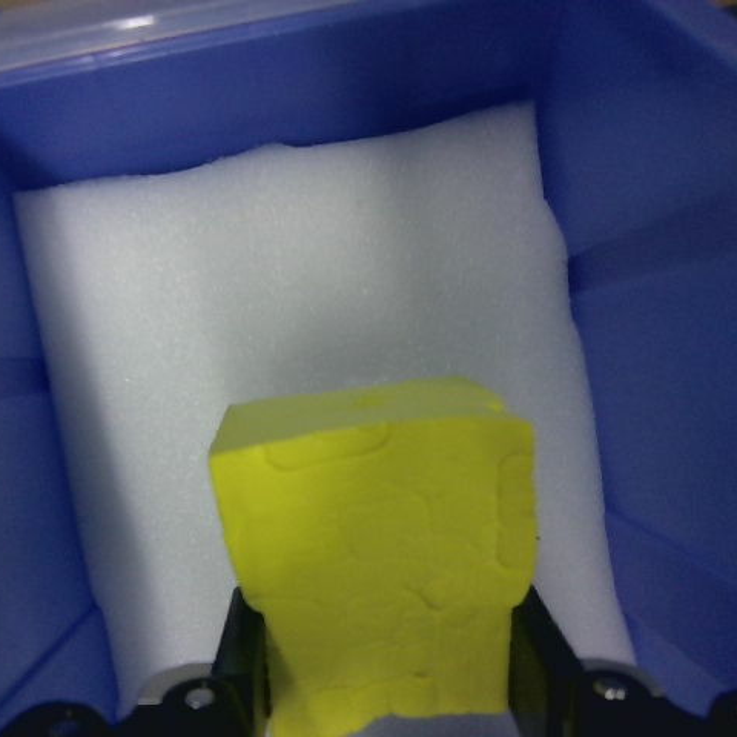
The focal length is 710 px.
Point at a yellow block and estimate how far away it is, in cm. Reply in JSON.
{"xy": [378, 521], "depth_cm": 13.0}
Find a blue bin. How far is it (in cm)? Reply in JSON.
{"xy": [676, 122], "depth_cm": 15.3}
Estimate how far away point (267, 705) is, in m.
0.138
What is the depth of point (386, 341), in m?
0.227
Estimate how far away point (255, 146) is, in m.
0.226
